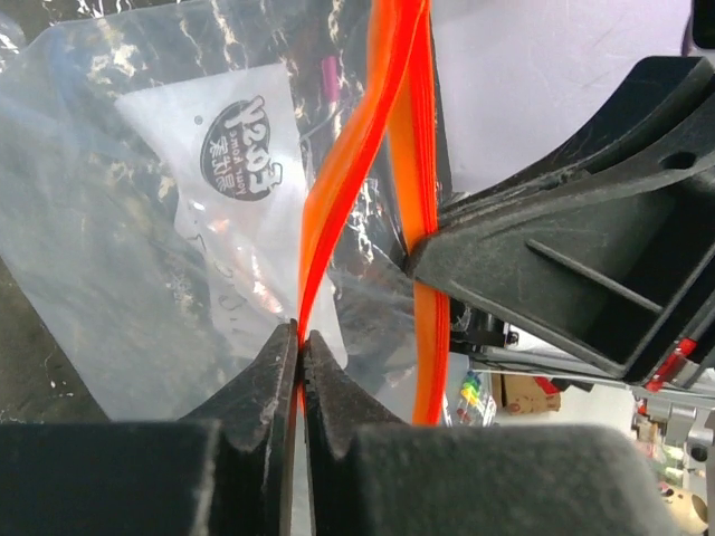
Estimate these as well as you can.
1. What's the z-distance of the spot at (181, 25) from the camera (centimetres)?
31.8
2. What distance is there between the spot at (569, 369) and the spot at (181, 25) (centimetres)?
76.9
3. Give me the range from the camera to the spot at (541, 122). (Unit: centimetres)
70.4
4. Could you estimate how far the spot at (569, 369) is from the camera (centimetres)?
83.2
5. In three-dimensional space, how far apart are the spot at (604, 69) and the spot at (270, 32) (centimetres)?
45.8
